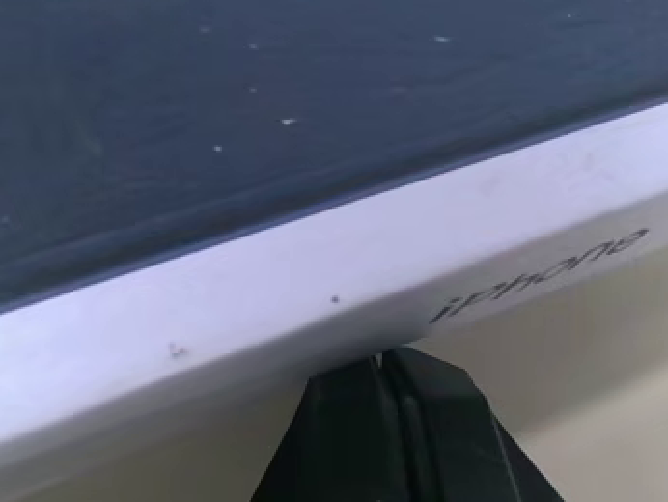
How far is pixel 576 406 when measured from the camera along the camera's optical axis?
12.4 cm

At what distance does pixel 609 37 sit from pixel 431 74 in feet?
0.079

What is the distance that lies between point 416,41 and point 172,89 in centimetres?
2.8

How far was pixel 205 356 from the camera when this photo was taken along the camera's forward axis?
0.217ft

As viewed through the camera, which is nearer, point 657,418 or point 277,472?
point 277,472

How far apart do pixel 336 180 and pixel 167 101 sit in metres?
0.020

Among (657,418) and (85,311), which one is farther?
(657,418)

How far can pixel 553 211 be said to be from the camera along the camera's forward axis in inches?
3.06

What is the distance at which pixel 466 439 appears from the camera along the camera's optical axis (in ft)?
0.233

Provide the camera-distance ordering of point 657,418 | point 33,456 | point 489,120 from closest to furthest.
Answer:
point 33,456 < point 489,120 < point 657,418

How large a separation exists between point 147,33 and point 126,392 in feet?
0.123

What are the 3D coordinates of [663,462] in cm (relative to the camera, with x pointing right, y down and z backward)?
(5.5, 3.6, -12.6)

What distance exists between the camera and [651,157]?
3.23 inches

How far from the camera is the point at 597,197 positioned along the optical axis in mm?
79

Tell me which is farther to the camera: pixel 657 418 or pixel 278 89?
pixel 657 418

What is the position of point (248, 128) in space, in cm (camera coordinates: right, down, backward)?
(-0.9, -1.2, -8.0)

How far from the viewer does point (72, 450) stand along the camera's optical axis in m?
0.068

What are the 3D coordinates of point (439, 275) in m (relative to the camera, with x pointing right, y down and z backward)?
(0.010, 0.002, -0.073)

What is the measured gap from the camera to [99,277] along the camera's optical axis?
0.067 metres

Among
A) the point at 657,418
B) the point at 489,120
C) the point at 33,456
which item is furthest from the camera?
the point at 657,418

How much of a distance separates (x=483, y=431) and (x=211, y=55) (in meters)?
0.047

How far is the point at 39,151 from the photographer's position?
0.074m
